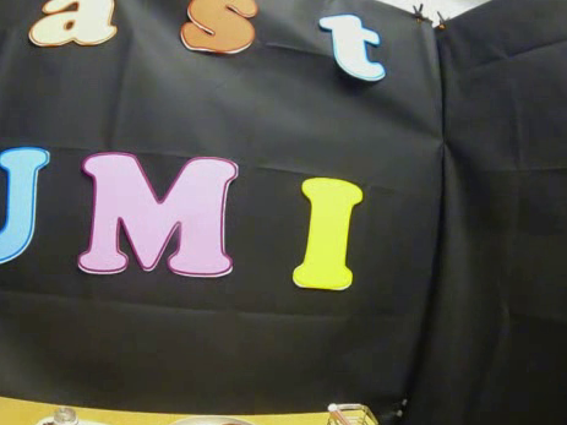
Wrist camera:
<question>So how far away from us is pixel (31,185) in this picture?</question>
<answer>0.764 m</answer>
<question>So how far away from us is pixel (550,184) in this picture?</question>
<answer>0.782 m</answer>
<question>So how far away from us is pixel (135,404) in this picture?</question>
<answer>0.767 m</answer>
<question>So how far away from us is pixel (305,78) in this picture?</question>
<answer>0.982 m</answer>
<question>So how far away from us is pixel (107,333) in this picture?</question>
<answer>0.773 m</answer>
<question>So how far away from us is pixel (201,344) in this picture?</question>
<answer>0.829 m</answer>
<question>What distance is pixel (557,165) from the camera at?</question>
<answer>0.767 m</answer>
